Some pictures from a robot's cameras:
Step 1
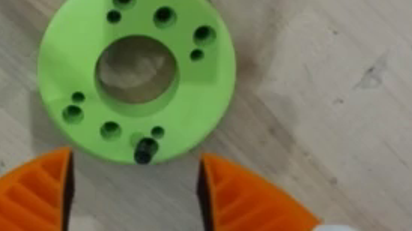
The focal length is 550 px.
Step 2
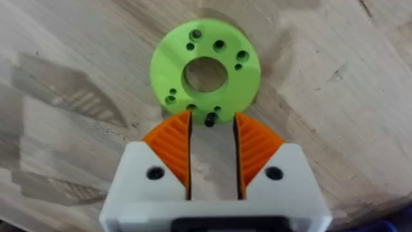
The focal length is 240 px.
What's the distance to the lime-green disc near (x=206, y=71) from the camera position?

20.2 cm

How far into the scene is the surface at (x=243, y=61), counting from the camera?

18.0 cm

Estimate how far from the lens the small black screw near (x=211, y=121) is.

19.9 cm

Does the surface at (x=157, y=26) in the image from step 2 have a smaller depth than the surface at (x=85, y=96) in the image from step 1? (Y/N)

Y

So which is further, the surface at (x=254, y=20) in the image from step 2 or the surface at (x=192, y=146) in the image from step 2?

The surface at (x=192, y=146) in the image from step 2

